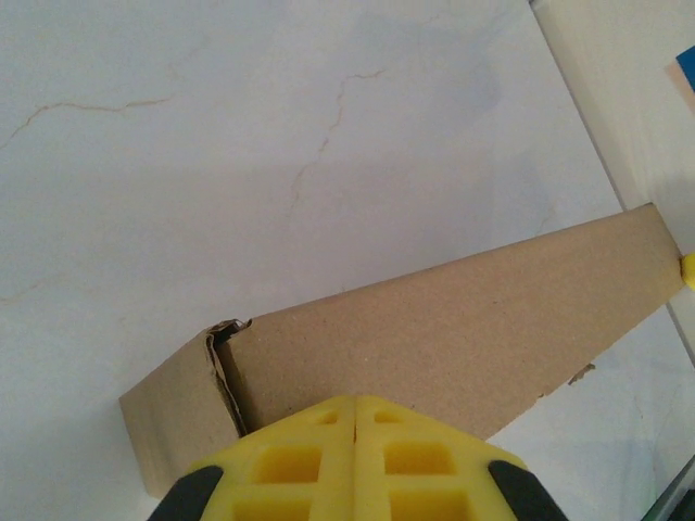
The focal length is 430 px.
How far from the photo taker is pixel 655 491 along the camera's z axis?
0.431 metres

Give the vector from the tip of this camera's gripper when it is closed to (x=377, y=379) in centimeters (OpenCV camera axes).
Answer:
(0.6, -0.6, 1.0)

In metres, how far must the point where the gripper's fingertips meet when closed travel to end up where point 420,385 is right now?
0.024

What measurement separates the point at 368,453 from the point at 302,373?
0.032 metres

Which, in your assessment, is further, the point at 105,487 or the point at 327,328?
the point at 105,487

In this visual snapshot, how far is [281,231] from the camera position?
29.3cm

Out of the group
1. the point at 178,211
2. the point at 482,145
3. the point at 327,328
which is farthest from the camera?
the point at 482,145

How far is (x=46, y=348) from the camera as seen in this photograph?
0.654 ft

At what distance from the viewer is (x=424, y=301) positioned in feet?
0.397

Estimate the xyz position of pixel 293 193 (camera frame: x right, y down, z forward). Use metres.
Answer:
(-0.039, -0.048, 0.309)

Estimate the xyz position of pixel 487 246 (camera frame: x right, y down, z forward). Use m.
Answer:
(0.135, -0.013, 0.414)

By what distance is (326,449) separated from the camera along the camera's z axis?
69 mm

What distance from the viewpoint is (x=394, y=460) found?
0.072m

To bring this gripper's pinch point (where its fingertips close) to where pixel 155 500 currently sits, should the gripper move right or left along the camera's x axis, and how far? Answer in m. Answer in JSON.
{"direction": "left", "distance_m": 0.094}

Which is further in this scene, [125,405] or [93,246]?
[93,246]

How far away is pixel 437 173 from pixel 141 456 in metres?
0.331

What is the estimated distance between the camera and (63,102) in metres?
0.241

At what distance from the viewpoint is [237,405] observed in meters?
0.090

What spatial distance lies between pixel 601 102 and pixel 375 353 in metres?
0.753

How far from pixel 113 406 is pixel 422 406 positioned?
16.9 centimetres

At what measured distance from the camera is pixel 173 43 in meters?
0.295

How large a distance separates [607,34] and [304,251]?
0.665 m

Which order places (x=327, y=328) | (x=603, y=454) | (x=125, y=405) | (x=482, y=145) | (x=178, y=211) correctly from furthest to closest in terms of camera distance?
(x=482, y=145), (x=603, y=454), (x=178, y=211), (x=125, y=405), (x=327, y=328)

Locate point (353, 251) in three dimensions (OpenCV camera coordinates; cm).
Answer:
(0.4, -0.6, 32.1)

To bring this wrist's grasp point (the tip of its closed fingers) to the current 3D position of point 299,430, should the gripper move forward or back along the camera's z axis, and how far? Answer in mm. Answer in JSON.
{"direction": "back", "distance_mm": 19}

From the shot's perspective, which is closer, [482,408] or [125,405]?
[482,408]

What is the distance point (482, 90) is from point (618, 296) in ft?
1.316
